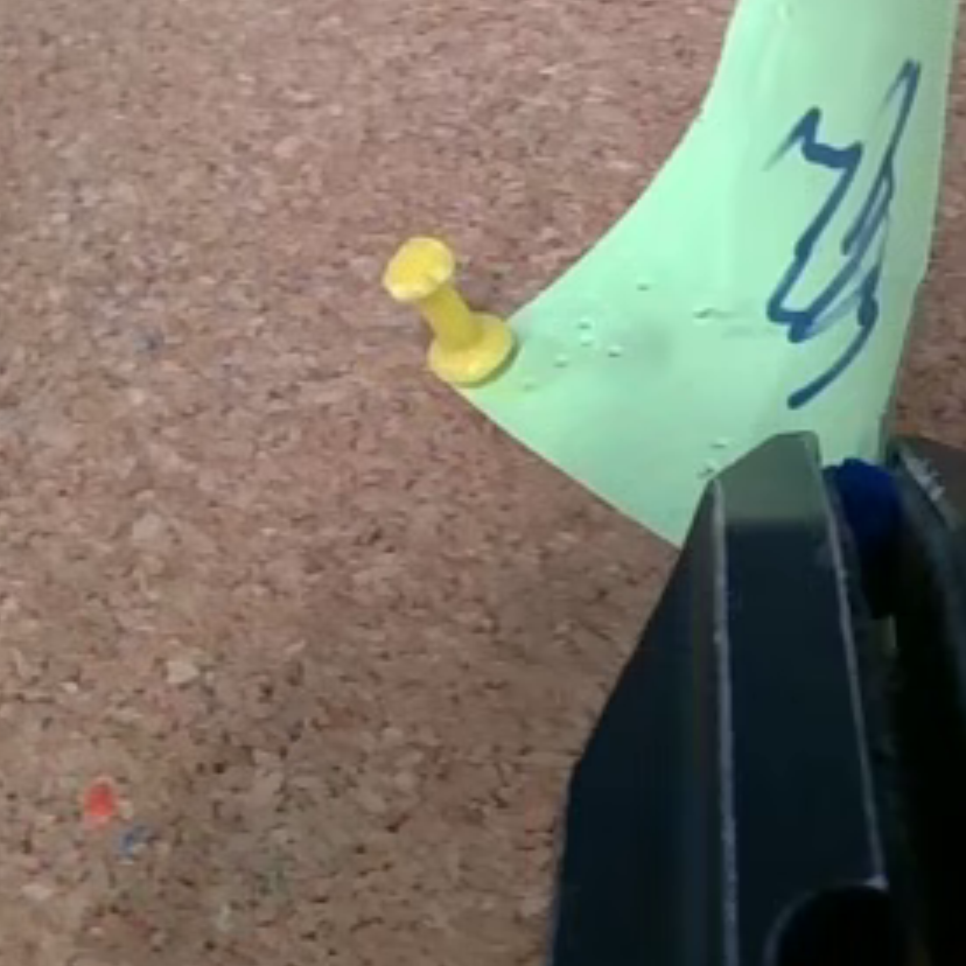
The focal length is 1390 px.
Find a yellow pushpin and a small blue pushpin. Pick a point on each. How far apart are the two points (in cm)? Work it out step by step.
Yellow pushpin: pixel (442, 316), depth ~ 11.8 cm
Small blue pushpin: pixel (866, 509), depth ~ 9.7 cm
Difference in the image plane ~ 3.7 cm
Depth difference = 11.8 - 9.7 = 2.1 cm
Straight-line distance = sqrt(difference in the image plane**2 + depth difference**2) = sqrt(3.7**2 + 2.1**2) = 4.3 cm
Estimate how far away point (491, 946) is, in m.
0.09
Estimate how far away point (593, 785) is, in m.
0.07
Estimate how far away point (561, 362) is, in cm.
12.2
